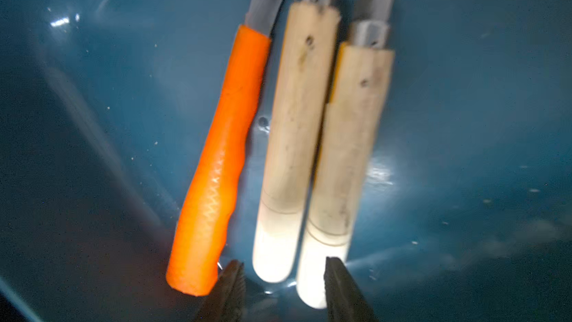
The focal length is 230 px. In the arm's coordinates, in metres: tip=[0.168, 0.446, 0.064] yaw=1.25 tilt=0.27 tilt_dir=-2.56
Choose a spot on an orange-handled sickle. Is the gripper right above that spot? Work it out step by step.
Orange-handled sickle: at (208, 205)
Where the gripper would land: (295, 232)
Offset right in the image ≈ -0.046 m
Offset up in the image ≈ 0.010 m
Image right, in the arm's axes = (cos(yaw), sin(yaw)) = (cos(1.25), sin(1.25)) = (0.315, 0.949)
Image up, in the arm's axes = (-sin(yaw), cos(yaw)) = (-0.949, 0.315)
Move = offset right × image right + offset up × image up = -0.046 × (0.315, 0.949) + 0.010 × (-0.949, 0.315) = (-0.024, -0.041) m
Target = tip + move = (0.168, 0.446) + (-0.024, -0.041) = (0.144, 0.405) m
Length of the move = √((-0.024)² + (-0.041)²) = 0.048 m
Lined up (within 0.02 m)? 0.048 ≥ 0.02, so no
